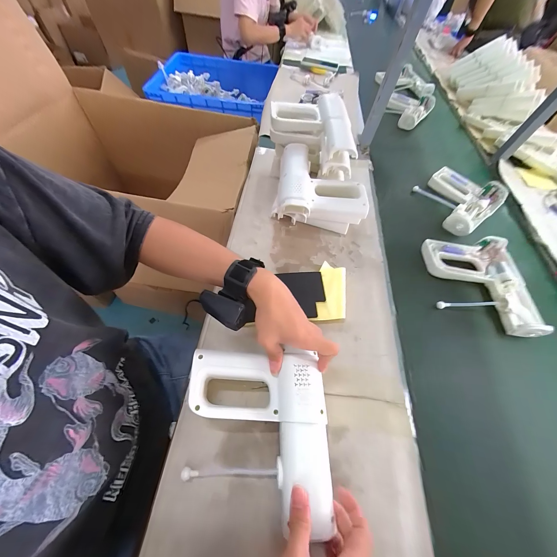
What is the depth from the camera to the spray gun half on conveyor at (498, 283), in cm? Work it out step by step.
Opposite edges: (427, 239), (549, 334)
Actual size across the view ≈ 31.8 cm
Size in the image = √((549 - 427)² + (334 - 239)²) = 155 px
Focal length ≈ 240 px
Depth = focal length × actual size / size in the image = 240 × 31.8 / 155 = 49.2 cm
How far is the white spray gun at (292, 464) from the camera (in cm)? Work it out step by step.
Opposite edges: (286, 349), (286, 537)
Actual size across the view ≈ 24.9 cm
Size in the image = 537 - 349 = 188 px
Depth = focal length × actual size / size in the image = 240 × 24.9 / 188 = 31.8 cm
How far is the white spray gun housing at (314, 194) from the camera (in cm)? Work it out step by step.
Opposite edges: (278, 181), (368, 202)
Actual size across the view ≈ 21.4 cm
Size in the image = √((368 - 278)² + (202 - 181)²) = 92 px
Depth = focal length × actual size / size in the image = 240 × 21.4 / 92 = 55.8 cm
